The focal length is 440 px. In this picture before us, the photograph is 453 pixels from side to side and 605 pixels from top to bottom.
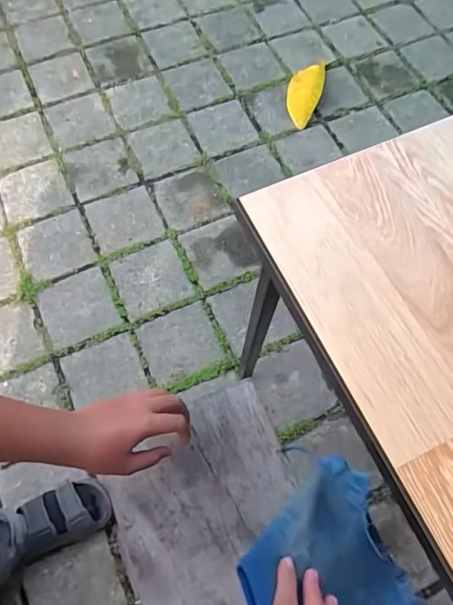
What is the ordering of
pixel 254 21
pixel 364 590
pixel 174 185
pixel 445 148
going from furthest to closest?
pixel 254 21
pixel 174 185
pixel 445 148
pixel 364 590

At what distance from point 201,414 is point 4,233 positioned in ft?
3.336

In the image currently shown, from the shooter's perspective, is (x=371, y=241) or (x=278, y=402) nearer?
(x=371, y=241)

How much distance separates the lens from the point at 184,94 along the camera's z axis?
1.578 meters

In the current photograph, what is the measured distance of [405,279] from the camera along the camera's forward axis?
44.6 cm

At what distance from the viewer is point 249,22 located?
5.765 feet

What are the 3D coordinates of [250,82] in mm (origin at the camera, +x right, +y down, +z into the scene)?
(88, -804, 1626)

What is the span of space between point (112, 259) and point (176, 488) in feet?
2.747

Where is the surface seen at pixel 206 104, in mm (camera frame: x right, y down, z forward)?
(-71, -685, 1538)

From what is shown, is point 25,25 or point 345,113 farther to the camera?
point 25,25

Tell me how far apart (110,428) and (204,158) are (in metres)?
1.151

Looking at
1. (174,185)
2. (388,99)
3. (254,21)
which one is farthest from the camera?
(254,21)

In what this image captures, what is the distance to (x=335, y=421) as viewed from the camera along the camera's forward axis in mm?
1126

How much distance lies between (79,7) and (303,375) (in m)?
1.757

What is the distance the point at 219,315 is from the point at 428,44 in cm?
142.6

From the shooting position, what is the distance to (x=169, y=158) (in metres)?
1.453

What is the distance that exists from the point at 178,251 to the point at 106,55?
92.5cm

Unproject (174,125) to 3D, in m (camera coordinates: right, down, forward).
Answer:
(-0.176, -0.604, 1.515)

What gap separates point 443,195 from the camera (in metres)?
0.490

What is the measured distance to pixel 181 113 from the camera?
1543 millimetres

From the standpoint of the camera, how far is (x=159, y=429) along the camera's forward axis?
51.0 cm

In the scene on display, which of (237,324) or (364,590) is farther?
(237,324)

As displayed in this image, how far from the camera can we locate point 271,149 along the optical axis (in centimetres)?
149.7
